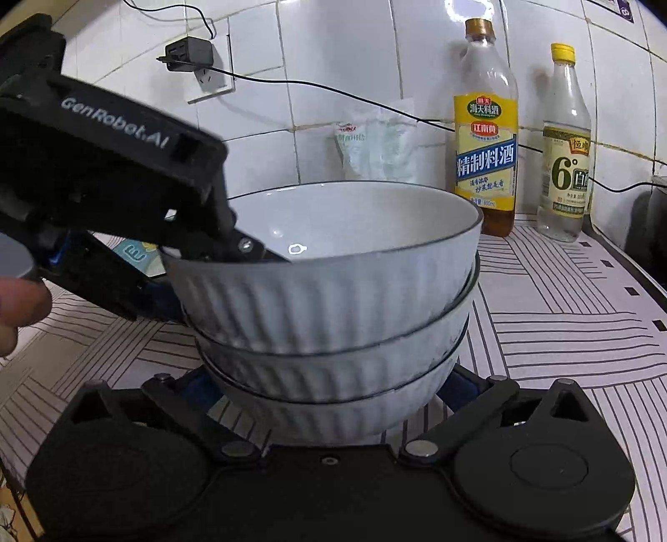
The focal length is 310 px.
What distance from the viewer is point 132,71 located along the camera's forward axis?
360 millimetres

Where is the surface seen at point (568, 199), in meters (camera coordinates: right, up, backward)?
(0.283, 0.103, -0.277)

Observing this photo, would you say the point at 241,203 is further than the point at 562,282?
No

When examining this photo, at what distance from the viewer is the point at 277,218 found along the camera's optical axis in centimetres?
15.1

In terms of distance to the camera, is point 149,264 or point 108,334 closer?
point 108,334

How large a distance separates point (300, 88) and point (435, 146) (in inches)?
7.86

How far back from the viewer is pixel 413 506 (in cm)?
4.2

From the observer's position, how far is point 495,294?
225mm

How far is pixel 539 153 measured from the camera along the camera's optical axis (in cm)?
33.5

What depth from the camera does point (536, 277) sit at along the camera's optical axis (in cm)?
24.1

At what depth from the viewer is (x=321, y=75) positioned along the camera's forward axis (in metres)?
0.346

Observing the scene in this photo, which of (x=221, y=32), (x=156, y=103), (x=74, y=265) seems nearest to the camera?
(x=74, y=265)

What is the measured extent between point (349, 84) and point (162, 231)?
14.89 inches

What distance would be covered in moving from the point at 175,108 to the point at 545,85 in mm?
558

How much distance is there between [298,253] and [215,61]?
1.289 feet

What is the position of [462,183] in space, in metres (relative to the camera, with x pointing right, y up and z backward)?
(0.153, 0.120, -0.324)

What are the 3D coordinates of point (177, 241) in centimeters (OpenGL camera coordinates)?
(-4.4, 1.3, -8.2)

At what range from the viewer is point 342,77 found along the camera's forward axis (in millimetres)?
344

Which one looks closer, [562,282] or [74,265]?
[74,265]

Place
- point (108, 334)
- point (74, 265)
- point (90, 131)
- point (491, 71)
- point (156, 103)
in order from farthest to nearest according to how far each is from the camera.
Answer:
1. point (156, 103)
2. point (491, 71)
3. point (108, 334)
4. point (74, 265)
5. point (90, 131)

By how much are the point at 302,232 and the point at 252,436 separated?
0.104 meters

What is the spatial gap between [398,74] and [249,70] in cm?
20.7

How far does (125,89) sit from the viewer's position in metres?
0.379
